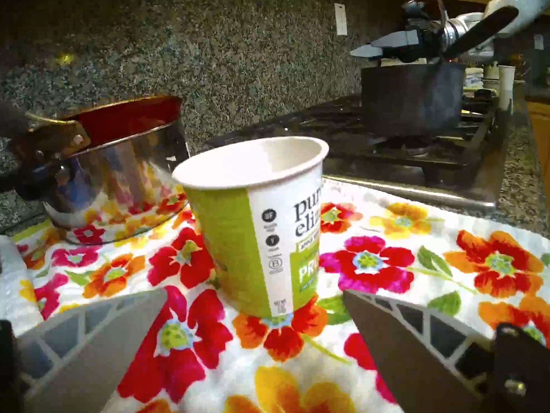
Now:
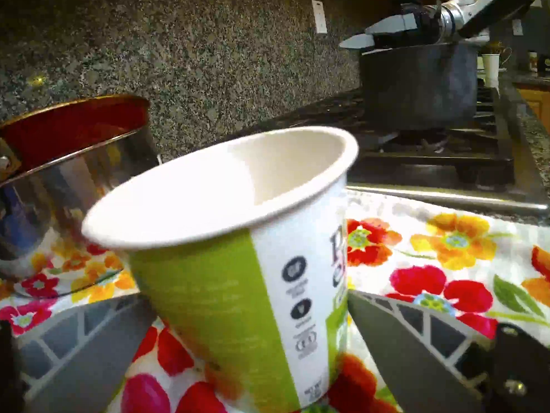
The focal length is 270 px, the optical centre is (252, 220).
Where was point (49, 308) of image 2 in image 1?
[96, 251]
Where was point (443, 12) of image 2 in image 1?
[448, 28]
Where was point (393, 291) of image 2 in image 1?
[344, 249]
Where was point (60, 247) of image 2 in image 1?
[107, 206]
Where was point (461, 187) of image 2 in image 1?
[425, 185]
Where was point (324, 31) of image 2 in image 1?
[345, 33]
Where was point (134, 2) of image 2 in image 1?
[169, 3]
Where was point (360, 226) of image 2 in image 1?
[334, 207]
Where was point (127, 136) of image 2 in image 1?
[165, 126]
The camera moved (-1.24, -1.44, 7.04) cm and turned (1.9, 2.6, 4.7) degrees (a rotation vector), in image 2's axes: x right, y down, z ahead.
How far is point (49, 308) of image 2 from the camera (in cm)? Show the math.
Same point in image 1: (96, 251)
Lens distortion: too large to triangulate
Depth ≈ 19.2 cm
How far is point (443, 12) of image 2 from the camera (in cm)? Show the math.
Same point in image 1: (448, 28)
Lens distortion: too large to triangulate
Depth ≈ 38.8 cm
